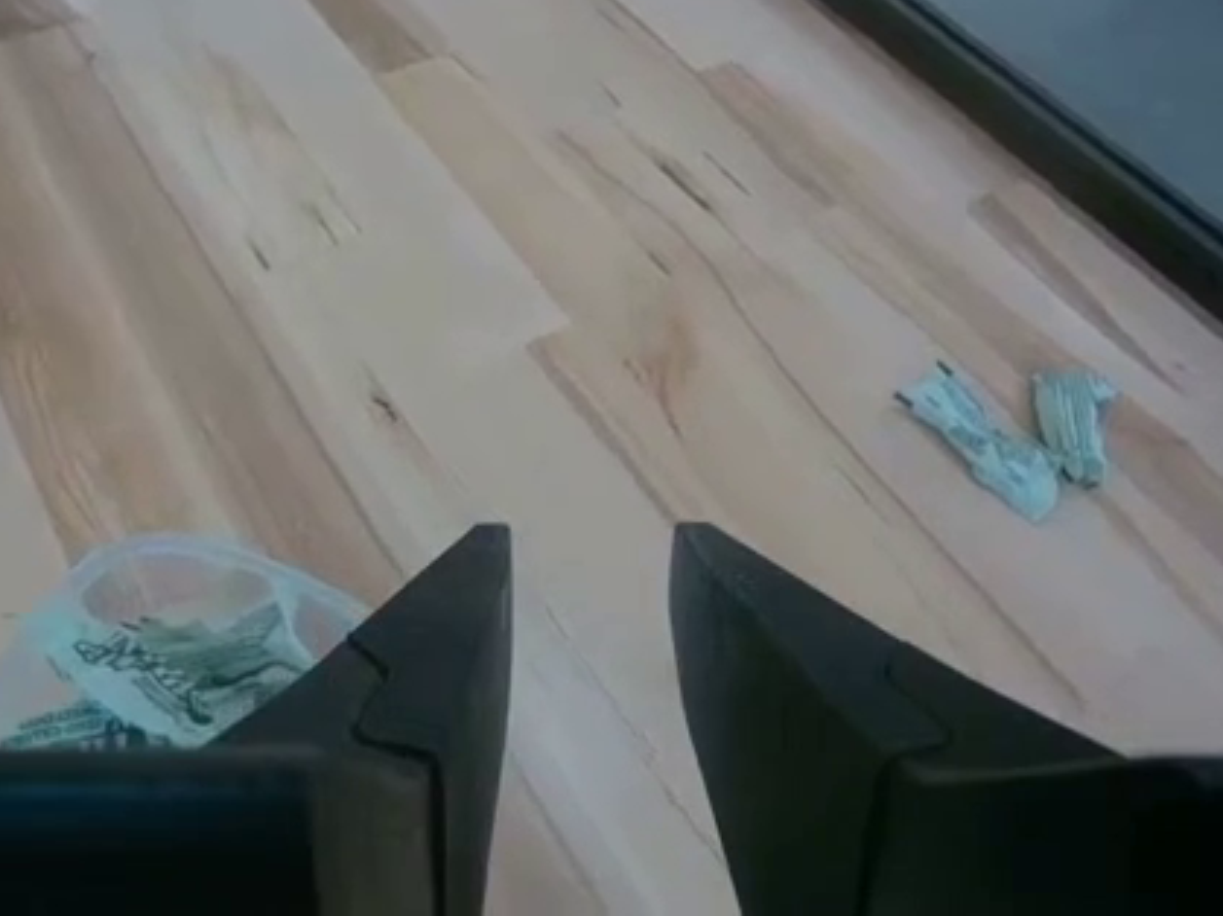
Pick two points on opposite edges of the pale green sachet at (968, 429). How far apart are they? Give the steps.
Actual size ≈ 5.7 cm
Edges: (918, 385), (1055, 504)
Size in pixels = √((1055 - 918)² + (504 - 385)²) = 181 px
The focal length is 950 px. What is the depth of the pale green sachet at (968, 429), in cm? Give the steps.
Depth = focal length × actual size / size in pixels = 950 × 5.7 / 181 = 29.9 cm
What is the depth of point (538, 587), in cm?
27.5
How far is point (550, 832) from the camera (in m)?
0.237
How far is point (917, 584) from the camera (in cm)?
28.8
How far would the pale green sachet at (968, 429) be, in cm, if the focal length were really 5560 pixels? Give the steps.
Depth = focal length × actual size / size in pixels = 5560 × 5.7 / 181 = 175.1 cm
